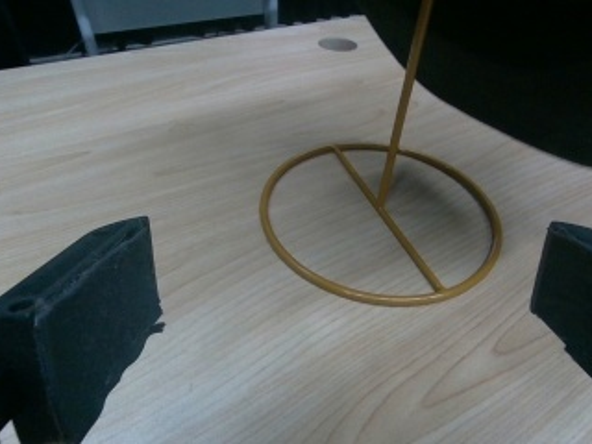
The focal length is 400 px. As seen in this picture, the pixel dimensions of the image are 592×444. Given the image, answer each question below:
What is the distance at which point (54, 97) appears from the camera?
0.380 metres

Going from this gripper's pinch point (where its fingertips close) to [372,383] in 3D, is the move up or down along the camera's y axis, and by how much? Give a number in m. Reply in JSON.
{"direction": "down", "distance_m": 0.067}

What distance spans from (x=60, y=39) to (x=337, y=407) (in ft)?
7.079

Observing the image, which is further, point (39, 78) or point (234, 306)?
point (39, 78)

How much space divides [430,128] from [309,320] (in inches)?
9.12

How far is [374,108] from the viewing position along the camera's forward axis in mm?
384

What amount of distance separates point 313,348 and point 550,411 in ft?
0.360

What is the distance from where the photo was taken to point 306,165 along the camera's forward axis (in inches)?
12.19

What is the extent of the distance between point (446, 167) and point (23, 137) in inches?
13.30

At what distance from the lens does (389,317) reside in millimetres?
210

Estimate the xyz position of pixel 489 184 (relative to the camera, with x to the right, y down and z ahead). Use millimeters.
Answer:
(147, -29, 300)

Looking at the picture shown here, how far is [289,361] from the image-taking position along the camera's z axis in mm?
191

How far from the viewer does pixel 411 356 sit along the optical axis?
194mm

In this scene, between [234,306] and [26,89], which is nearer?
[234,306]

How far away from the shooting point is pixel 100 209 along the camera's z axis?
26.7 centimetres

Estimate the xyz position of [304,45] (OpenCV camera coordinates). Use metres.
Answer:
(0.011, -0.222, 0.504)

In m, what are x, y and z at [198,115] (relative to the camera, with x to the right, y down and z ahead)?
(-0.087, -0.096, 0.363)

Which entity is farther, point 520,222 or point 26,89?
point 26,89

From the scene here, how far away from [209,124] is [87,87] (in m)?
0.145

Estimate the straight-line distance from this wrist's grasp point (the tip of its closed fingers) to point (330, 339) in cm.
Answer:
10.1

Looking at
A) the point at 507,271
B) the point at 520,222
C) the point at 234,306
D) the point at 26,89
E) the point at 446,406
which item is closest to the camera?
the point at 446,406

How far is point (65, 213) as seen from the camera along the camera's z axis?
263mm

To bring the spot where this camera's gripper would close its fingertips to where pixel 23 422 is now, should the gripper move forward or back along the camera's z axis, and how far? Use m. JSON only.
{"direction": "back", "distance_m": 0.055}

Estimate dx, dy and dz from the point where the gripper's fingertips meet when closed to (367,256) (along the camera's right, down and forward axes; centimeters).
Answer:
(3.0, 1.3, 12.9)

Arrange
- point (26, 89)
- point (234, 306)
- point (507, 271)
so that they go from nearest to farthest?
1. point (234, 306)
2. point (507, 271)
3. point (26, 89)

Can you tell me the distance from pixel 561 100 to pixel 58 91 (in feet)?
1.355

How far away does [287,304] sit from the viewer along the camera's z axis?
0.215 metres
